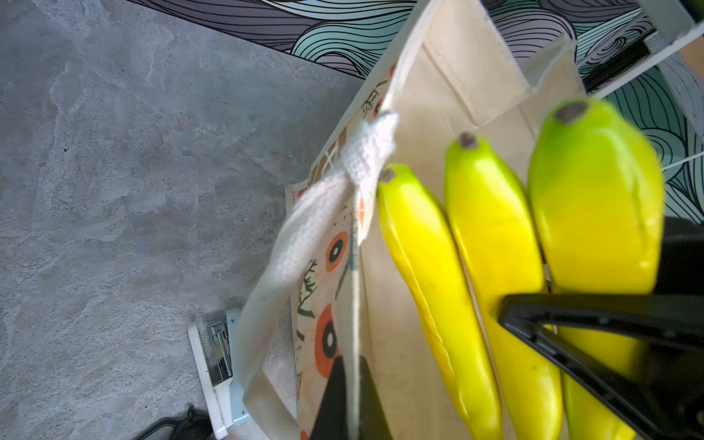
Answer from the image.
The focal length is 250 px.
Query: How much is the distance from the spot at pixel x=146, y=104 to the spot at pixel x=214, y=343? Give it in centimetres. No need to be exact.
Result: 30 centimetres.
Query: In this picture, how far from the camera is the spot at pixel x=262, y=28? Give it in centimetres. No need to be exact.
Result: 44 centimetres.
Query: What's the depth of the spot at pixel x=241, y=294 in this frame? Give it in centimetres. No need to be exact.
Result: 30 centimetres.
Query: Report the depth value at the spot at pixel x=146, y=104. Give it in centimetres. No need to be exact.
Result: 33 centimetres.
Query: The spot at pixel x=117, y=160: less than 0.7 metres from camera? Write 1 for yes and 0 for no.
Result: 1
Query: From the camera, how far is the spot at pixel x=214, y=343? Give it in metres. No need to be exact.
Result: 0.26 metres.
